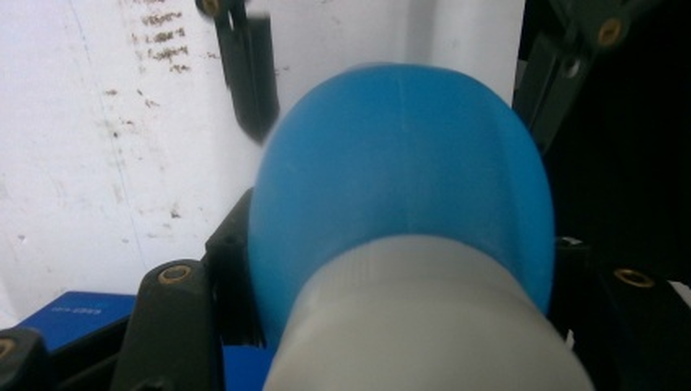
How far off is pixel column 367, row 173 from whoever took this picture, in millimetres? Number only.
78
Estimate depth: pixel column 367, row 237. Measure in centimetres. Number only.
7.5
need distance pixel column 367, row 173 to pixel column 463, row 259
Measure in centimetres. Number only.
2.7
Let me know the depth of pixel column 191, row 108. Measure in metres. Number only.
0.261
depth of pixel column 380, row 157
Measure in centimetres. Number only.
7.9
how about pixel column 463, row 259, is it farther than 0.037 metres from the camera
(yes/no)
yes
